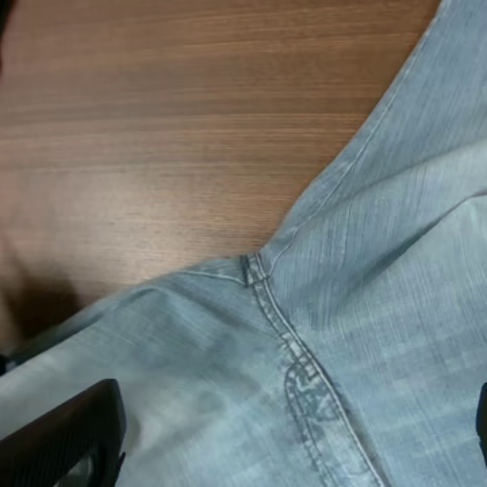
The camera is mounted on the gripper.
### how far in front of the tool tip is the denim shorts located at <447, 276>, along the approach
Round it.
roughly 7 in

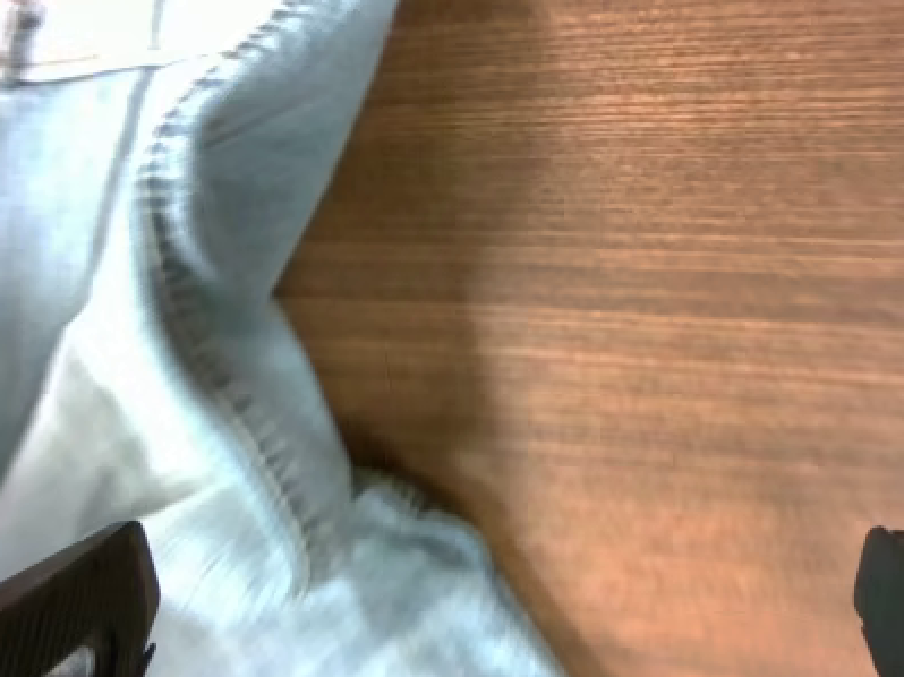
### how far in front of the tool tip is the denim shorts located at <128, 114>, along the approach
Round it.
roughly 7 in

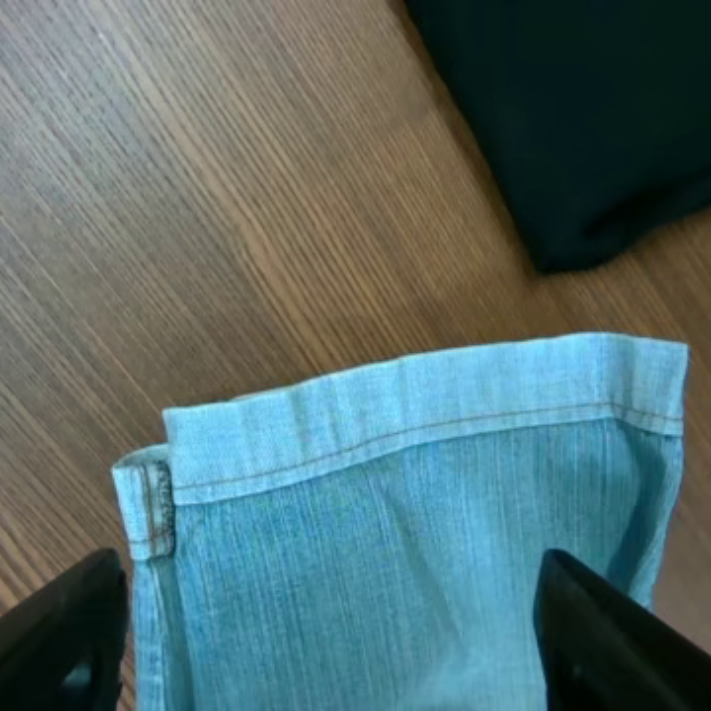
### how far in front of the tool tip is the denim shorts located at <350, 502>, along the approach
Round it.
roughly 4 in

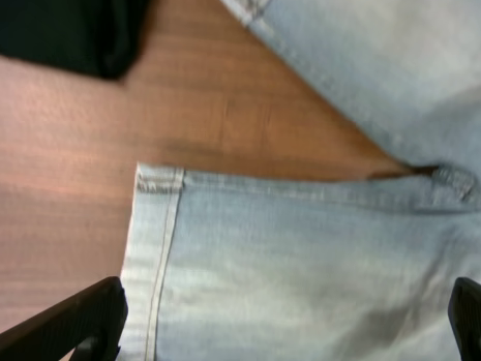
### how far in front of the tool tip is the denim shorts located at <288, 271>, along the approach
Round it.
roughly 7 in

